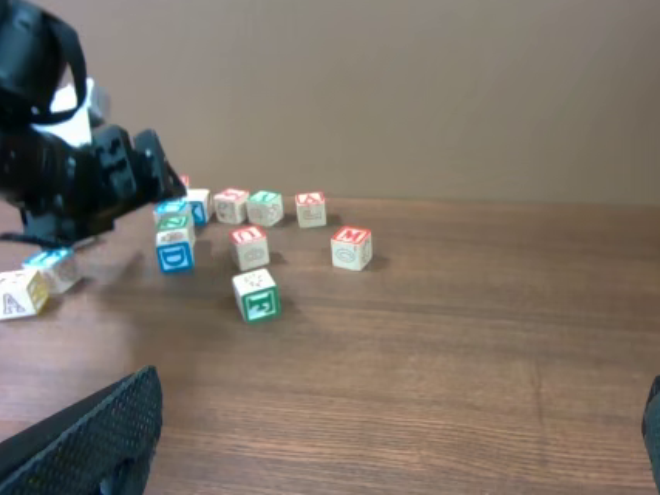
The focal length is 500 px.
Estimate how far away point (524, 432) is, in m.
0.314
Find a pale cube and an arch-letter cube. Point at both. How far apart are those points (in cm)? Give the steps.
Pale cube: at (17, 293), depth ≈ 40.8 cm
Arch-letter cube: at (351, 240), depth ≈ 48.1 cm
Offset across the image ≈ 27.1 cm
Depth offset = 48.1 − 40.8 = 7.3 cm
Total distance = √(offset across the image² + depth offset²) = √(27.1² + 7.3²) = 28.1 cm
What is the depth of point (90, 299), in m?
0.442
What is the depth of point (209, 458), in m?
0.296
